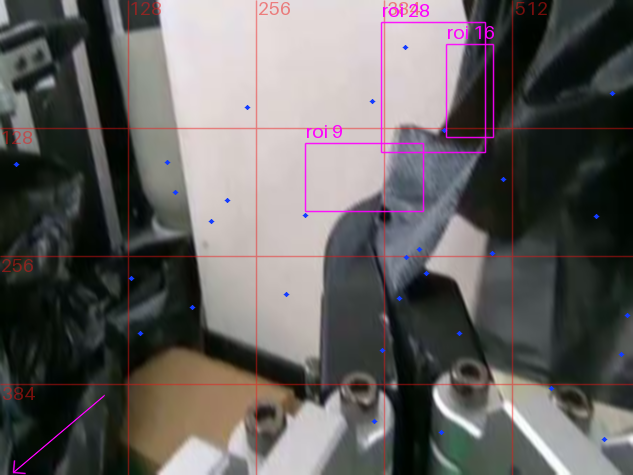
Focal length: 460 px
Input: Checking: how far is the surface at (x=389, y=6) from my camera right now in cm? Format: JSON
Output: {"result_cm": 54.9}
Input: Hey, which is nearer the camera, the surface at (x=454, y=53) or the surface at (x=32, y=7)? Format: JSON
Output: {"result": "surface at (x=454, y=53)"}
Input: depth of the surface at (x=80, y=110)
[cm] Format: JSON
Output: {"result_cm": 114.2}
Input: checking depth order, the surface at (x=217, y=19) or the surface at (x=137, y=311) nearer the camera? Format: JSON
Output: {"result": "surface at (x=217, y=19)"}
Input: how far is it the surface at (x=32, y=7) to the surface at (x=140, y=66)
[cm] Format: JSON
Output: {"result_cm": 23.2}
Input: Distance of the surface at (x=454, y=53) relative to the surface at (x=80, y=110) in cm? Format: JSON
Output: {"result_cm": 95.9}
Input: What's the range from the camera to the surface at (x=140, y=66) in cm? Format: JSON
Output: {"result_cm": 114.7}
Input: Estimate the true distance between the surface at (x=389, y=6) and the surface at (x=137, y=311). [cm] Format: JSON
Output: {"result_cm": 58.5}
